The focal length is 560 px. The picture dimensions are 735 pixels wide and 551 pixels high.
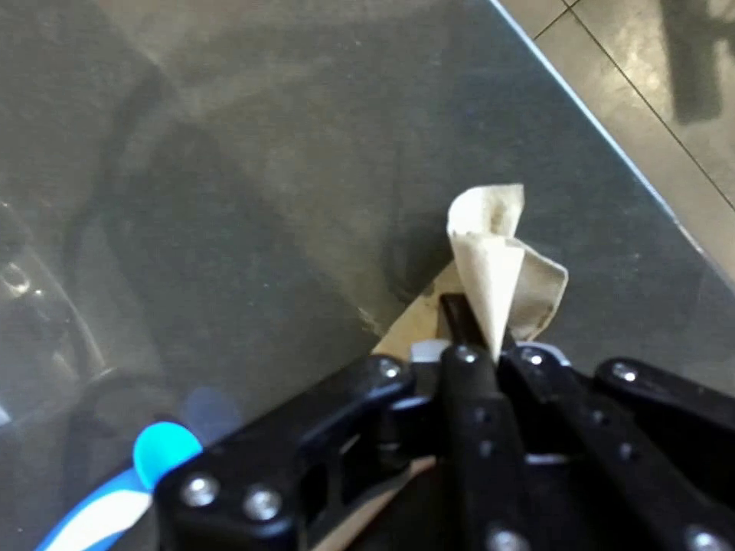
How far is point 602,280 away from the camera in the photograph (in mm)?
164

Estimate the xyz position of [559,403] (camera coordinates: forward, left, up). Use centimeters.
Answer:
(10.3, -3.5, -2.3)

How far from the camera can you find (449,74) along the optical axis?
159mm

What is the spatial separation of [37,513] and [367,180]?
0.224 meters

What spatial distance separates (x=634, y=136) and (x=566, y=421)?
988mm

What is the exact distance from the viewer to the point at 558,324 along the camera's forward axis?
171mm

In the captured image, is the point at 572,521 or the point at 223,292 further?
the point at 223,292

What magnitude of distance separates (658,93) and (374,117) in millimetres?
932

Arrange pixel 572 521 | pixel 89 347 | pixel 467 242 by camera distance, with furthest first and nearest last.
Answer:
1. pixel 89 347
2. pixel 467 242
3. pixel 572 521

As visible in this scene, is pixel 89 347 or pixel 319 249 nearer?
pixel 319 249

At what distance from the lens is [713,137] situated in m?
0.927

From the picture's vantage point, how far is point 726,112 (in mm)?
912

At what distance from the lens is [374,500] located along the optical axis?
0.115m

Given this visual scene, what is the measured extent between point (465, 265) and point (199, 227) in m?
0.095

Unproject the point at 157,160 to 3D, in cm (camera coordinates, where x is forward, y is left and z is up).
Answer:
(19.1, 7.2, 3.9)

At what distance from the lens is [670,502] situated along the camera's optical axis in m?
0.075

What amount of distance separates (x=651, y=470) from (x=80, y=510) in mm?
208

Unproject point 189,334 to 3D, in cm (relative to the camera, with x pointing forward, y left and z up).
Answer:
(20.8, 6.6, -2.2)

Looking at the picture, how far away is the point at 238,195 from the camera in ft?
0.613

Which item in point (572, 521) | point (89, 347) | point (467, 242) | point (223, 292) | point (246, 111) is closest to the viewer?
point (572, 521)

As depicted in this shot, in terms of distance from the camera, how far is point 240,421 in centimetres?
21.3

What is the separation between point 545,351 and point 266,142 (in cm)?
10.7

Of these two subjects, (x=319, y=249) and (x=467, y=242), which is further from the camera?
(x=319, y=249)
